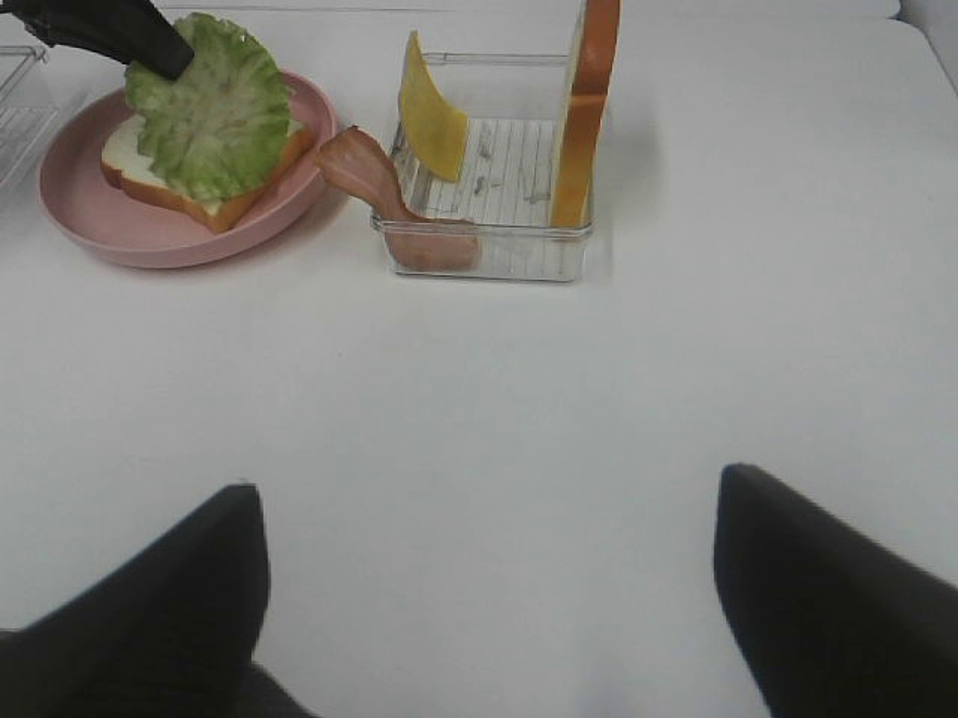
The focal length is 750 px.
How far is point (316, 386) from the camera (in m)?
0.426
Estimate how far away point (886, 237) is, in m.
0.485
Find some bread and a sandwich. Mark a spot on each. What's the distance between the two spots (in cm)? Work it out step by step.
Bread: pixel (596, 29), depth ≈ 40.1 cm
Sandwich: pixel (211, 138), depth ≈ 49.6 cm
Gap in the image plane ≈ 24.1 cm
Depth gap = 49.6 - 40.1 = 9.5 cm
Straight-line distance = √(gap in the image plane² + depth gap²) = √(24.1² + 9.5²) = 25.9 cm
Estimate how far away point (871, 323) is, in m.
0.439
